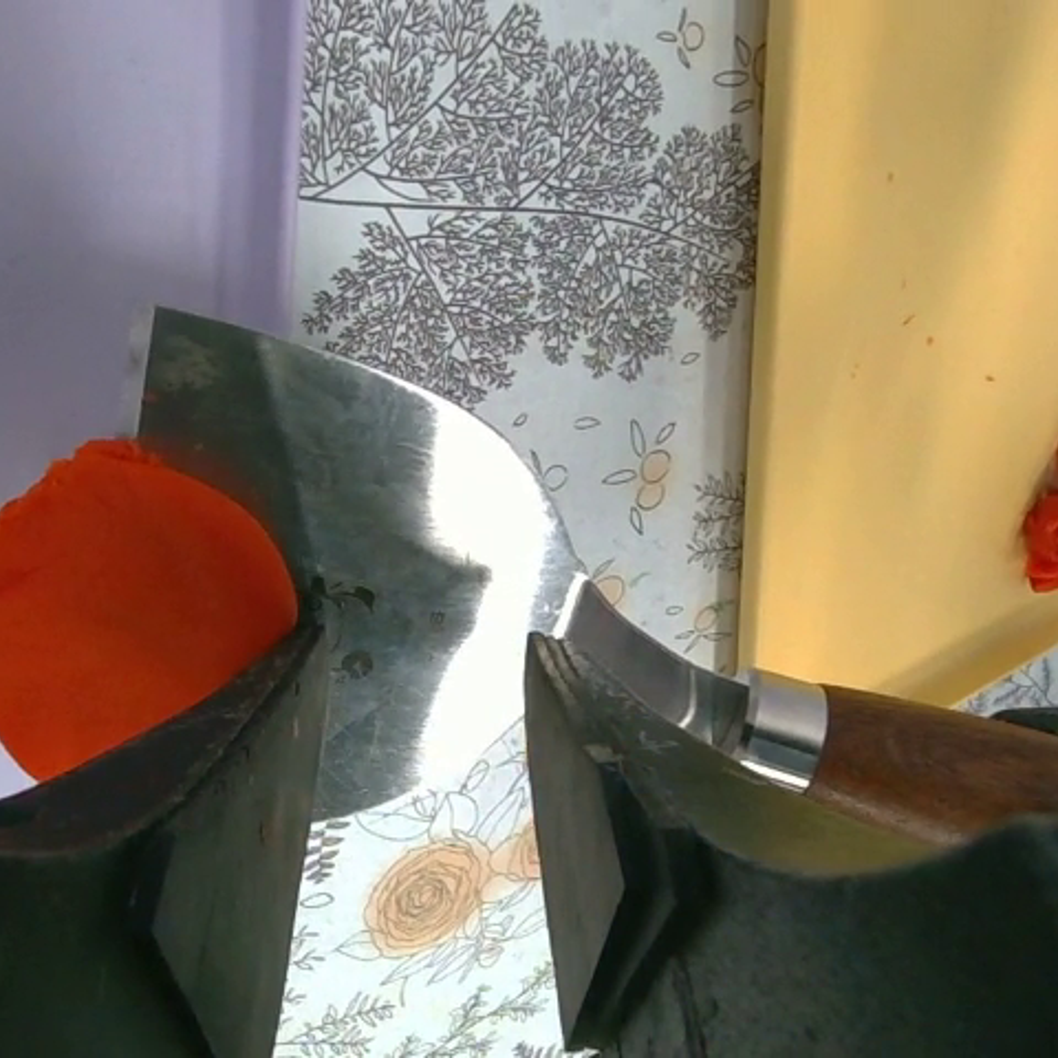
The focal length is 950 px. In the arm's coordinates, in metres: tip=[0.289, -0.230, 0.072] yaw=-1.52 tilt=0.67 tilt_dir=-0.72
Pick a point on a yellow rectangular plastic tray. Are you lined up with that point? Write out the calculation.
Yellow rectangular plastic tray: pixel (1023, 144)
Spot straight below the gripper: (404, 649)
Error right in the image ≈ 0.222 m
Error up in the image ≈ 0.074 m
Image right, in the arm's axes = (cos(yaw), sin(yaw)) = (cos(-1.52), sin(-1.52)) = (0.051, -0.999)
Image up, in the arm's axes = (-sin(yaw), cos(yaw)) = (0.999, 0.051)
Move = error right × image right + error up × image up = 0.222 × (0.051, -0.999) + 0.074 × (0.999, 0.051) = (0.085, -0.218) m
Goal = tip + move = (0.289, -0.230) + (0.085, -0.218) = (0.374, -0.448) m
Length of the move = √(0.085² + (-0.218)²) = 0.234 m
Lined up (within 0.02 m)? 0.234 ≥ 0.02, so no
